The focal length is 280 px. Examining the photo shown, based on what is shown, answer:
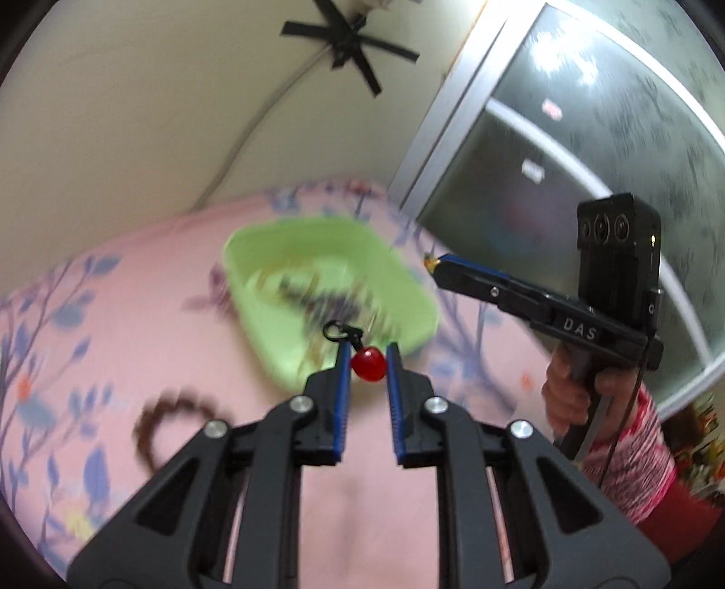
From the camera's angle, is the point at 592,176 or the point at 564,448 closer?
the point at 564,448

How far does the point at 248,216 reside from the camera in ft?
1.124

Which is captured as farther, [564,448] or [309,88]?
[309,88]

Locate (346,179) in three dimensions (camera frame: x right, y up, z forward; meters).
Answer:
(-0.033, 0.191, 0.466)

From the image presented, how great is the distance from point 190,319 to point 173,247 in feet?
0.341

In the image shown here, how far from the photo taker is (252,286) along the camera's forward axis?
272 millimetres

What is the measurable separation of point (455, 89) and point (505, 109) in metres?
0.100

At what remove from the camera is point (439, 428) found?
0.070m

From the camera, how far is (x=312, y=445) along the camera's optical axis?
0.218 ft

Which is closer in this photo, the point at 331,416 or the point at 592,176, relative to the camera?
the point at 331,416

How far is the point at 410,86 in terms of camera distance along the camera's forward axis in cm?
37.3

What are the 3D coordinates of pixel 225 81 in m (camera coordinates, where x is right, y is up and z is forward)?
(-0.142, 0.209, 0.198)

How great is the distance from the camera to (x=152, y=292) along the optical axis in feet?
0.733

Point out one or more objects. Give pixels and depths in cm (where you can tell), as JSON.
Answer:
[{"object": "small red heart-shaped charm", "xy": [368, 364], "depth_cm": 11.3}, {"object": "brown beaded bracelet", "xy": [156, 423]}]

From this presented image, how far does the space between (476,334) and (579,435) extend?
21.1 cm

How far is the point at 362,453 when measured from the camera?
0.206m

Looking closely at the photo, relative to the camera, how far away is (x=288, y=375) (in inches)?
6.94

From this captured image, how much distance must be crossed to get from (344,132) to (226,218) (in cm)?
21.3
